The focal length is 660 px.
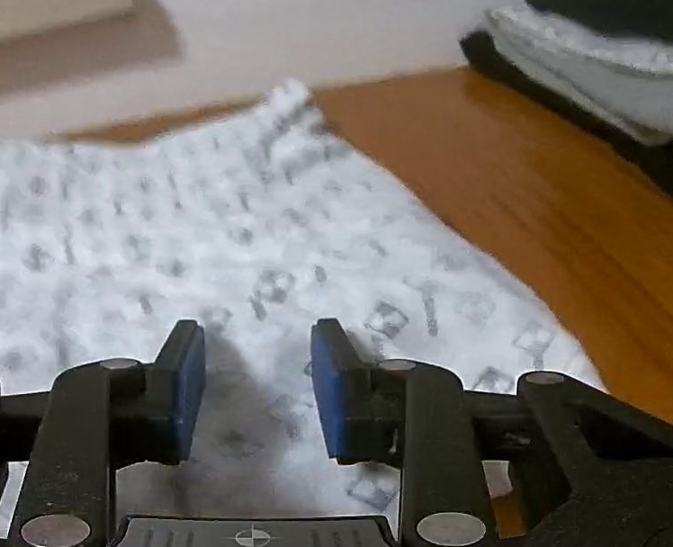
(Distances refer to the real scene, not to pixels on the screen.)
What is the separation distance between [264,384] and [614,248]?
0.634ft

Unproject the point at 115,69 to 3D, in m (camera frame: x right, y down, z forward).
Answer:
(-0.162, -0.148, 0.462)

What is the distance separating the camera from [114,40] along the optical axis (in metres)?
0.45

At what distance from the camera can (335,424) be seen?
0.10 metres

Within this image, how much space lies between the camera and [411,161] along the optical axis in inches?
14.90

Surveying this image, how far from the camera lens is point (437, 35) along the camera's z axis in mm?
515

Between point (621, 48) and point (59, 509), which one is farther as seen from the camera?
point (621, 48)

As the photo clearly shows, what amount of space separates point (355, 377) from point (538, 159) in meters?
0.29

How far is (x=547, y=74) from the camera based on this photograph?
42.1 cm

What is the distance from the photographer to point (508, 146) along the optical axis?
1.244ft

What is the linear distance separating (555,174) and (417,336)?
219 millimetres

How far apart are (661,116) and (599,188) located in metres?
0.05

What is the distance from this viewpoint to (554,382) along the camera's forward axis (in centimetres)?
9.5

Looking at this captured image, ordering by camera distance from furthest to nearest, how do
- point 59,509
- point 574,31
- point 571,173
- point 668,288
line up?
point 574,31
point 571,173
point 668,288
point 59,509

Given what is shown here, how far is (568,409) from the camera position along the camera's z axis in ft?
0.28

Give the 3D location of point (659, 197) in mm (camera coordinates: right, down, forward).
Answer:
(160, -32, 306)

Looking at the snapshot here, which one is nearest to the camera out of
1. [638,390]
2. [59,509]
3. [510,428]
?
[59,509]

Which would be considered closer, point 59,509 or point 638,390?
point 59,509

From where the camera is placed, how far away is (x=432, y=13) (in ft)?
1.66

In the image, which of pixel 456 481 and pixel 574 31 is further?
pixel 574 31

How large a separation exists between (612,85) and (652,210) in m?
0.10

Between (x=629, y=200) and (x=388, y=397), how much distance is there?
10.03 inches

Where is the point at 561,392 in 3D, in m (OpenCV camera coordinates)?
(0.032, 0.017, 0.091)
